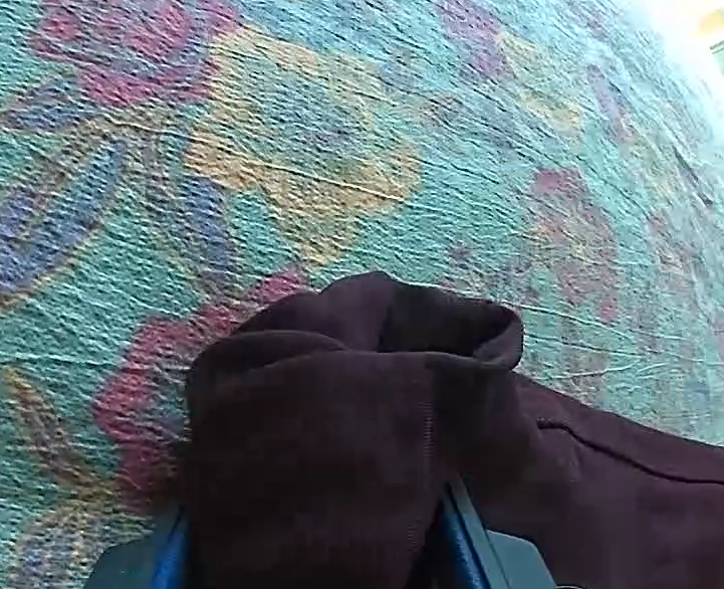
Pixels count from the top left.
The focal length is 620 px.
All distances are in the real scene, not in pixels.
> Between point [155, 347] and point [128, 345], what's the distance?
roughly 5mm
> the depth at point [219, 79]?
Depth: 141mm.
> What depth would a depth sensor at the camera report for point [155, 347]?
107mm, roughly.
